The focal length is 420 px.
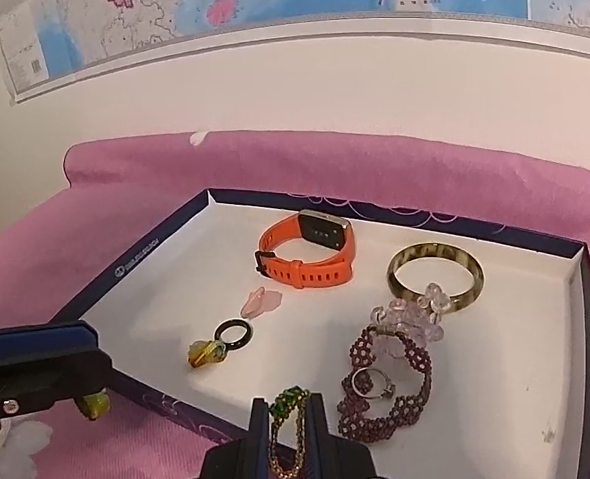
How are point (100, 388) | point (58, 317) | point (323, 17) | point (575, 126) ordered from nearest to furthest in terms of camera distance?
point (100, 388)
point (58, 317)
point (575, 126)
point (323, 17)

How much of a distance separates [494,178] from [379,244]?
120mm

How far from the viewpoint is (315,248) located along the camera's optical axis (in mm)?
307

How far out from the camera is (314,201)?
31.5 centimetres

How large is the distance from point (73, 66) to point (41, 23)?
0.341ft

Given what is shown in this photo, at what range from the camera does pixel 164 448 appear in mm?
183

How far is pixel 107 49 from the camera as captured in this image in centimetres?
47.1

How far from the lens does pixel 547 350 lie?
0.647 feet

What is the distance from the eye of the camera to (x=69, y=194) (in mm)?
526

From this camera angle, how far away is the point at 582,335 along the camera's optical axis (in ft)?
0.605

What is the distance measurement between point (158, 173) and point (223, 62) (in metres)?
0.163

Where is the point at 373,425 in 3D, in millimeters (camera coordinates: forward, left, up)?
(175, -36, -83)

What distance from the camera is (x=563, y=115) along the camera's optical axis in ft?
0.915

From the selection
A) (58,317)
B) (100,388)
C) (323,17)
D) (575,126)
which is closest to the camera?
(100,388)

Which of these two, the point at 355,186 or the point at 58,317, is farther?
the point at 355,186

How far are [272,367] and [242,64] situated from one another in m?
0.311

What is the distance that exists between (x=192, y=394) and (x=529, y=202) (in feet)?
0.948

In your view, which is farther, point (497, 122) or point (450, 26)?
point (497, 122)

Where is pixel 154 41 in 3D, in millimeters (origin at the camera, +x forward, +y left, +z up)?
(433, 158, 235)

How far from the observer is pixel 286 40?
0.366 metres

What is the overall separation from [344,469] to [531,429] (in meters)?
0.132

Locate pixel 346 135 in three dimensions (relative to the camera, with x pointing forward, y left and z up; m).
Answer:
(0.383, -0.047, 0.098)

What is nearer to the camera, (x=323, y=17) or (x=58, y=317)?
(x=58, y=317)
